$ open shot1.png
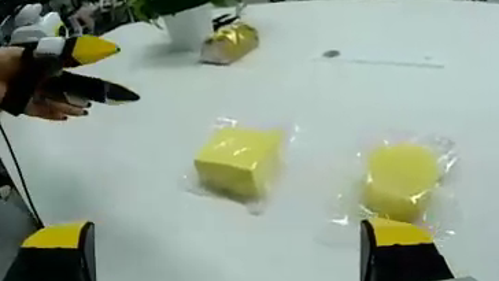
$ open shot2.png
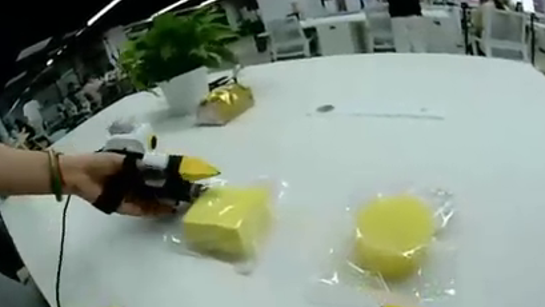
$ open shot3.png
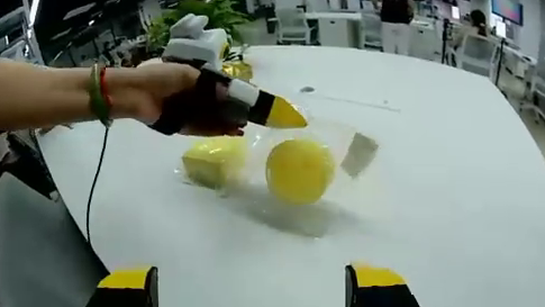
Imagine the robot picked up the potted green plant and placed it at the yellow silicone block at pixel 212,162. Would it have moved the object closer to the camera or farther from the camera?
closer

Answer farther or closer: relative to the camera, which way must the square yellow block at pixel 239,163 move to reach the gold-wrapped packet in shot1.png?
farther

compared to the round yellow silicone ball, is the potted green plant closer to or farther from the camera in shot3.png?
farther

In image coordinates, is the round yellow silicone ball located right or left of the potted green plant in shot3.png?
right

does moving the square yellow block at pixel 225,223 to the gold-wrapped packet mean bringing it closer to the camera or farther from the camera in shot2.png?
farther

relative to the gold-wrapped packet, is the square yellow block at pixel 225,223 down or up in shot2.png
down

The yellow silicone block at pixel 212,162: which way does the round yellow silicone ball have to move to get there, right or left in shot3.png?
left

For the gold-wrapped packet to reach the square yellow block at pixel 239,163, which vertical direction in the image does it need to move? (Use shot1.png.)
down

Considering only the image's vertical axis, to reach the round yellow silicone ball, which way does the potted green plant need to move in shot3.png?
down

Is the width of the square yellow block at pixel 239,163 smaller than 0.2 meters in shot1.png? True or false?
true

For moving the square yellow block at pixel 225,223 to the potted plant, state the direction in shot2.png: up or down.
up

